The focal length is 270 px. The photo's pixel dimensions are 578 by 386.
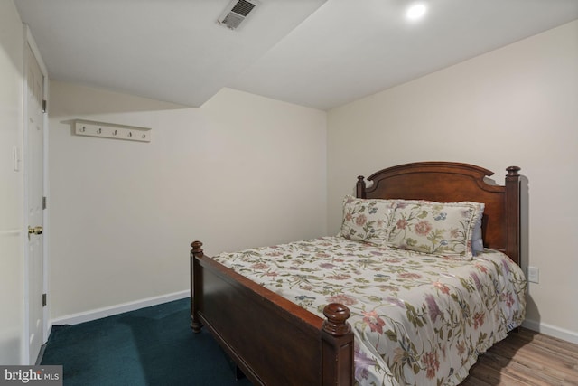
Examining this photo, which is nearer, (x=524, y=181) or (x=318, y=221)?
(x=524, y=181)

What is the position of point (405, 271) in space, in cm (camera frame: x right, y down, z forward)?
(75, 51, 176)

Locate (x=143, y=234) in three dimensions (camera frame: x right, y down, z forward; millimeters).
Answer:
(-1453, 414, 2725)

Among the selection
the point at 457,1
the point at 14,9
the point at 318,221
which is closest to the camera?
the point at 14,9

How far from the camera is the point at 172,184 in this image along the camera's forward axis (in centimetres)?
287

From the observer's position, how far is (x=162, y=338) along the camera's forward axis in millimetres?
2127

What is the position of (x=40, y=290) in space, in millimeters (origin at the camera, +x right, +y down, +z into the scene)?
(-1872, 734, 2059)

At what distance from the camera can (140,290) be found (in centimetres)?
271

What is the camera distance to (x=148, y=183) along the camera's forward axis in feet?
9.00

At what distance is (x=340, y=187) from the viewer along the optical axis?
387 cm

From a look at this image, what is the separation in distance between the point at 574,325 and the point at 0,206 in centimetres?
361

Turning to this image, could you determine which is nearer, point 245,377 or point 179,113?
point 245,377

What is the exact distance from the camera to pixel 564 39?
2.07 meters

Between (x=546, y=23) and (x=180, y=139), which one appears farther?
(x=180, y=139)

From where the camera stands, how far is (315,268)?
1857 millimetres

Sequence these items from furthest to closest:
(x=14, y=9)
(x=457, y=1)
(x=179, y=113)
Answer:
(x=179, y=113) > (x=457, y=1) > (x=14, y=9)

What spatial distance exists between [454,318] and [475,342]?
364mm

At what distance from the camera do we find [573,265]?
205 cm

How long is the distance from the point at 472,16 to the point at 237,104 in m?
2.36

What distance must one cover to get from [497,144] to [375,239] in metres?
1.35

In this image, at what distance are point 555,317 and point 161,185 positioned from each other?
3.61 meters

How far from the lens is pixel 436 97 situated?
281 cm

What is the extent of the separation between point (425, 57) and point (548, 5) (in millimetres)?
822
